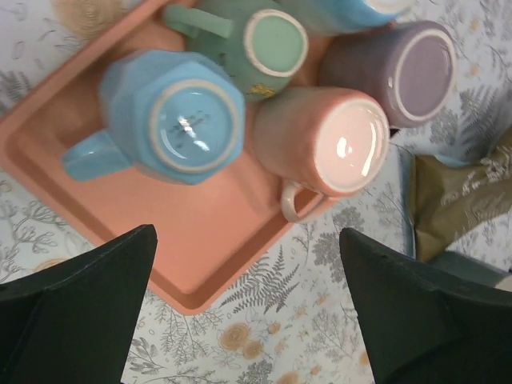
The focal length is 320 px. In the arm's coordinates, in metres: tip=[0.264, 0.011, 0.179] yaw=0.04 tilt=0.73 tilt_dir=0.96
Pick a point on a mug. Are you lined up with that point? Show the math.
Mug: pixel (254, 40)
Where the gripper would land if lowered vertically: (164, 165)
Error right in the image ≈ 0.047 m
Error up in the image ≈ 0.097 m
Image right, in the arm's axes = (cos(yaw), sin(yaw)) = (cos(0.04), sin(0.04)) = (0.999, 0.040)
Image up, in the arm's axes = (-sin(yaw), cos(yaw)) = (-0.040, 0.999)
Move = error right * image right + error up * image up = 0.047 * (0.999, 0.040) + 0.097 * (-0.040, 0.999) = (0.043, 0.099) m
Goal = tip + move = (0.264, 0.011) + (0.043, 0.099) = (0.307, 0.110) m
Distance to move = sqrt(0.043^2 + 0.099^2) = 0.108 m
Lined up (within 0.02 m)? 0.108 >= 0.02, so no
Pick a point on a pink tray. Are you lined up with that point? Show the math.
Pink tray: pixel (216, 226)
Where the gripper would land if lowered vertically: (164, 165)
Error right in the image ≈ 0.043 m
Error up in the image ≈ -0.062 m
Image right, in the arm's axes = (cos(yaw), sin(yaw)) = (cos(0.04), sin(0.04)) = (0.999, 0.040)
Image up, in the arm's axes = (-sin(yaw), cos(yaw)) = (-0.040, 0.999)
Move = error right * image right + error up * image up = 0.043 * (0.999, 0.040) + (-0.062) * (-0.040, 0.999) = (0.045, -0.060) m
Goal = tip + move = (0.264, 0.011) + (0.045, -0.060) = (0.309, -0.049) m
Distance to move = sqrt(0.045^2 + (-0.060)^2) = 0.075 m
Lined up (within 0.02 m)? 0.075 >= 0.02, so no
